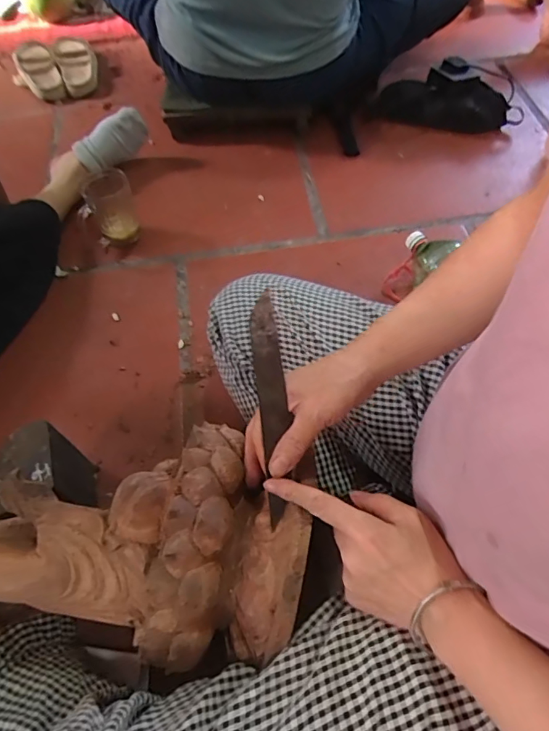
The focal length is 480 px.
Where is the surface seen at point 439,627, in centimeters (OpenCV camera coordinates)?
(11.0, 17.5, 31.8)

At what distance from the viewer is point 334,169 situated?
37.86 inches

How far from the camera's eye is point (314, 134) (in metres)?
0.980

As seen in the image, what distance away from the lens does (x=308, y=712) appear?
316 mm

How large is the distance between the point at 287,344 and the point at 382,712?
1.097ft

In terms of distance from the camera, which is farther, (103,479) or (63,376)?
(63,376)

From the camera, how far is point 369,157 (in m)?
0.976

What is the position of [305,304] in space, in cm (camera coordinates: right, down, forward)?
(3.5, -7.1, 55.1)

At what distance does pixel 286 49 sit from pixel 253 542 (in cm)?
79.7

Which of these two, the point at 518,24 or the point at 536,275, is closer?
the point at 536,275

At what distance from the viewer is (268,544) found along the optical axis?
381 mm

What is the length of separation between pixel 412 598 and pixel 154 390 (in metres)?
0.468

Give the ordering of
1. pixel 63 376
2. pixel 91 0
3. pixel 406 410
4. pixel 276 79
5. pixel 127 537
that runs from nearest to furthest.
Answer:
pixel 127 537, pixel 406 410, pixel 63 376, pixel 276 79, pixel 91 0

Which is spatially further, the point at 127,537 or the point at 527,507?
the point at 127,537

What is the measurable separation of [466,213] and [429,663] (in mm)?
808

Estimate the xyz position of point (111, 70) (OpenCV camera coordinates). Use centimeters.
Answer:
(-37.8, -68.3, 110.4)

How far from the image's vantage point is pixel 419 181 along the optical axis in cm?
94.9

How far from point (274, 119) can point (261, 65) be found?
129 millimetres

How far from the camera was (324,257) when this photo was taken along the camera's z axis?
82.6cm

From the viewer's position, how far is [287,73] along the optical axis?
0.848 meters

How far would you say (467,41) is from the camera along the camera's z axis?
1.282m

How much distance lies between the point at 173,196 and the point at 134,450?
19.40 inches

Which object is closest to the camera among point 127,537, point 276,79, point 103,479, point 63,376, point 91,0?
point 127,537
